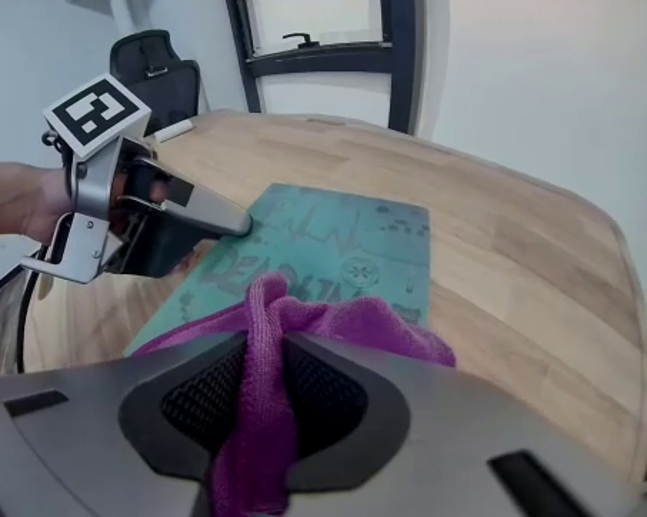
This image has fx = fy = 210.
The camera is separated from the spot at pixel (414, 203) by twenty-six centimetres.
The camera is separated from the spot at pixel (350, 146) by thirty-seven centimetres.
The camera is separated from the spot at pixel (254, 126) by fifty-one centimetres.
The camera is separated from the spot at pixel (260, 182) by thirty centimetres.
The camera is separated from the spot at pixel (452, 317) by seventeen centimetres.
The camera is separated from the spot at pixel (94, 353) by thirteen centimetres.
In this image, the depth of the spot at pixel (219, 343) is roughly nine centimetres.
